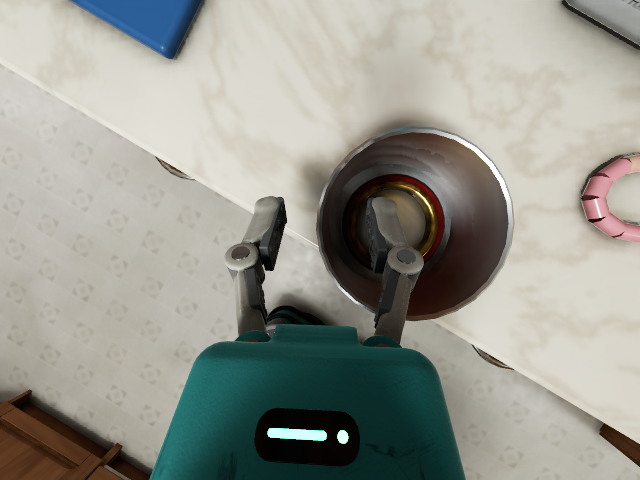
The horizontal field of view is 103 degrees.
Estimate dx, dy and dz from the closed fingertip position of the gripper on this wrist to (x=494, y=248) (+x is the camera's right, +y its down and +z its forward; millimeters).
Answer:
(94, 13, 21)

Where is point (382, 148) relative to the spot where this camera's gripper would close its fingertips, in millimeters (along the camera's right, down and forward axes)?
(35, -46, 31)

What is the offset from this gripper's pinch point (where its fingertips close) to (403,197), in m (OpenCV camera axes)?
(0.061, -0.024, 0.073)

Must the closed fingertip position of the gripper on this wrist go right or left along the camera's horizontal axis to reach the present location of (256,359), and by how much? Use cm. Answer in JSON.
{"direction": "left", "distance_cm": 1.6}

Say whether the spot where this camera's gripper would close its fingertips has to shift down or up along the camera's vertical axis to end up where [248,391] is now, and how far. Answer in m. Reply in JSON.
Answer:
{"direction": "down", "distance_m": 0.040}

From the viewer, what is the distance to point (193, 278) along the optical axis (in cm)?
111.1

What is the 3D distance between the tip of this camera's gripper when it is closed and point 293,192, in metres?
0.09

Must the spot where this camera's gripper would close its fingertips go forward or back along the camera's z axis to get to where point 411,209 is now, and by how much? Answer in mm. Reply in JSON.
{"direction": "forward", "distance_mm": 73}

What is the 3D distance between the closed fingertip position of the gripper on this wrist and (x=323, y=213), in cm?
2.3

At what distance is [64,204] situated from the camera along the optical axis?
3.669 ft

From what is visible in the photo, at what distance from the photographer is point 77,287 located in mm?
1145

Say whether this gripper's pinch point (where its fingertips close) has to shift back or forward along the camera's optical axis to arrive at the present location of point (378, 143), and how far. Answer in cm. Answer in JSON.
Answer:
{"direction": "forward", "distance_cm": 1.8}

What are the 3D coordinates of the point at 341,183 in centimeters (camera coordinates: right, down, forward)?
(1.5, -3.9, 17.4)

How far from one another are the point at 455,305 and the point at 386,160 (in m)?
0.10

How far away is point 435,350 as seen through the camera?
42.27 inches

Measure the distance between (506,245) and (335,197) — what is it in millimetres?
108

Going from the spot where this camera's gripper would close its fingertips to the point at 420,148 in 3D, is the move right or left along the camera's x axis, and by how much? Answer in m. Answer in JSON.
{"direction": "right", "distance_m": 0.058}

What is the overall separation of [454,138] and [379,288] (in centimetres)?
10.5

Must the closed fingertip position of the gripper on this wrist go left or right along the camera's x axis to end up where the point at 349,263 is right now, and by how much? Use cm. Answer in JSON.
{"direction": "right", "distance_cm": 2.1}

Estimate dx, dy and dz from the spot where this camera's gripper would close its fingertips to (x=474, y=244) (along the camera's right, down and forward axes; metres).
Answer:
(0.095, 0.011, 0.040)
